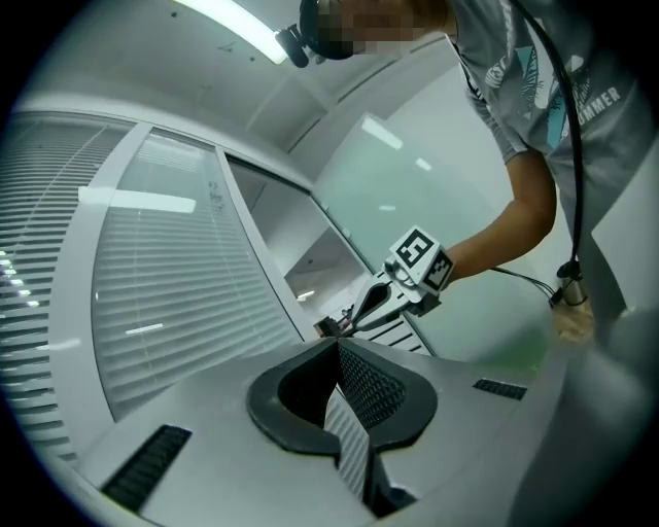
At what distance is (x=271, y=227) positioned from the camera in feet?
7.281

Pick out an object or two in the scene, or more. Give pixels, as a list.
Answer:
- blinds (175, 300)

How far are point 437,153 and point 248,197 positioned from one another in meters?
2.454

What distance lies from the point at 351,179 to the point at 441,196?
73.2 centimetres

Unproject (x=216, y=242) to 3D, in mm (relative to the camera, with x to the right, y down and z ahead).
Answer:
(-321, -57, 378)

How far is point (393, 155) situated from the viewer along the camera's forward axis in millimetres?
1030

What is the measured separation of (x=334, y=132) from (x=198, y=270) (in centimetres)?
240.7

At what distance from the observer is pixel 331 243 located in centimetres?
201.4

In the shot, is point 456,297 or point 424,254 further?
point 456,297

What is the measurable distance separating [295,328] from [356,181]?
4.106 ft

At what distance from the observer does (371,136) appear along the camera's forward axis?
1.075 metres

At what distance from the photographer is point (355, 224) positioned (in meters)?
1.301

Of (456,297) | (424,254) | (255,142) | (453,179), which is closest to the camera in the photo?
(424,254)

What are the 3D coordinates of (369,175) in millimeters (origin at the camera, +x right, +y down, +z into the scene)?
(313, -720, 1165)

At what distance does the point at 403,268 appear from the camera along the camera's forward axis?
0.244 metres

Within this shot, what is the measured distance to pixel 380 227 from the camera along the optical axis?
1.200 metres

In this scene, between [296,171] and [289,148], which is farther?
[289,148]

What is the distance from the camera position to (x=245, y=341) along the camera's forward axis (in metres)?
0.288
